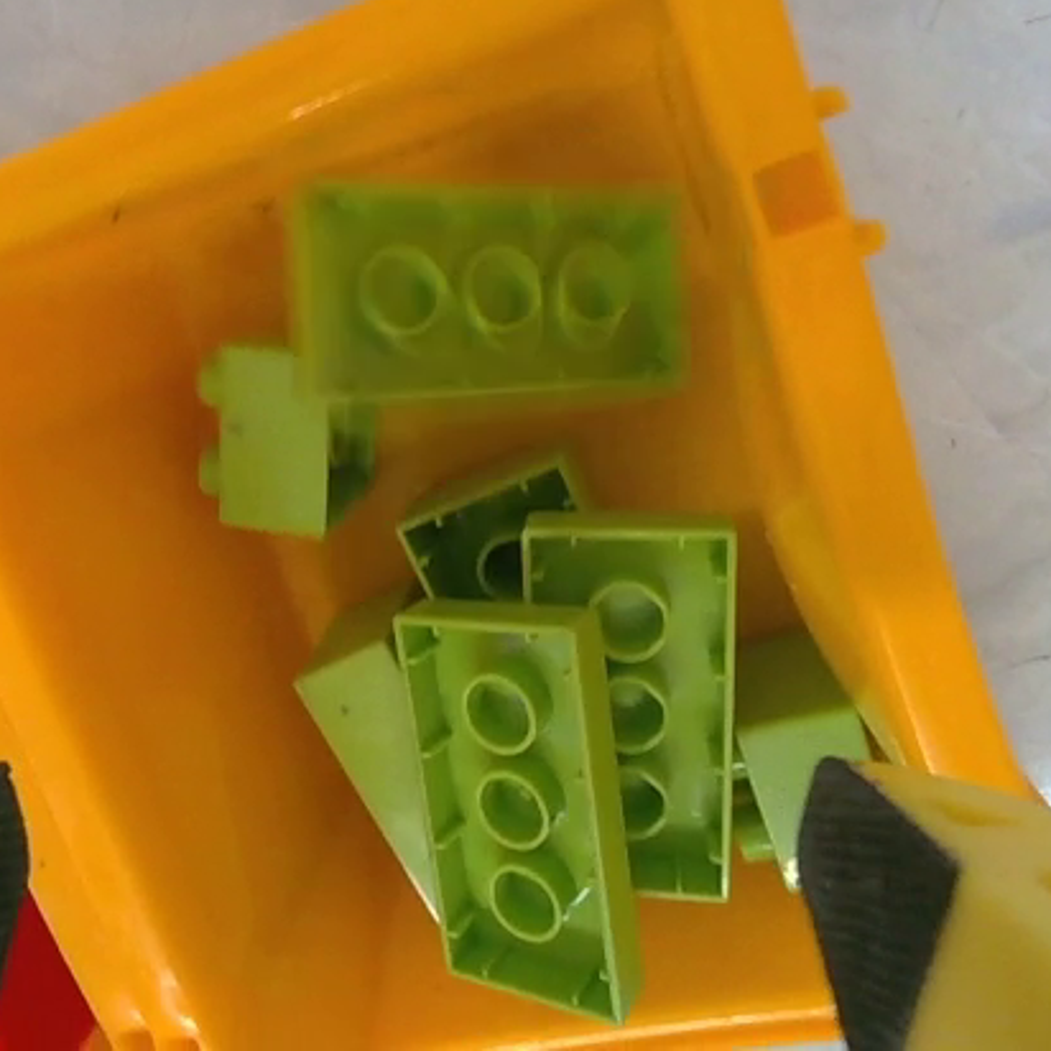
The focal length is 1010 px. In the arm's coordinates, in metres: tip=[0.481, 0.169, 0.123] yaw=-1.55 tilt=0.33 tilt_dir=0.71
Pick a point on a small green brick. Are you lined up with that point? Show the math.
Small green brick: at (465, 529)
Going straight down, the gripper lands at: (500, 580)
Gap right in the picture ~ -0.008 m
Gap up in the picture ~ 0.003 m
Picture right, in the arm's axes = (cos(yaw), sin(yaw)) = (cos(-1.55), sin(-1.55)) = (0.021, -1.000)
Picture up, in the arm's axes = (-sin(yaw), cos(yaw)) = (1.000, 0.021)
Move = gap right * picture right + gap up * picture up = -0.008 * (0.021, -1.000) + 0.003 * (1.000, 0.021) = (0.003, 0.008) m
Goal = tip + move = (0.481, 0.169) + (0.003, 0.008) = (0.484, 0.177) m
Length of the move = sqrt(0.003**2 + 0.008**2) = 0.009 m
Lined up (within 0.02 m)? 0.009 < 0.02, so yes
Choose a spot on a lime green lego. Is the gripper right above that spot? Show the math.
Lime green lego: at (503, 679)
Going straight down, the gripper lands at: (500, 580)
Gap right in the picture ~ 0.002 m
Gap up in the picture ~ -0.013 m
Picture right, in the arm's axes = (cos(yaw), sin(yaw)) = (cos(-1.55), sin(-1.55)) = (0.021, -1.000)
Picture up, in the arm's axes = (-sin(yaw), cos(yaw)) = (1.000, 0.021)
Move = gap right * picture right + gap up * picture up = 0.002 * (0.021, -1.000) + (-0.013) * (1.000, 0.021) = (-0.013, -0.002) m
Goal = tip + move = (0.481, 0.169) + (-0.013, -0.002) = (0.468, 0.167) m
Length of the move = sqrt((-0.013)**2 + (-0.002)**2) = 0.013 m
Lined up (within 0.02 m)? 0.013 < 0.02, so yes
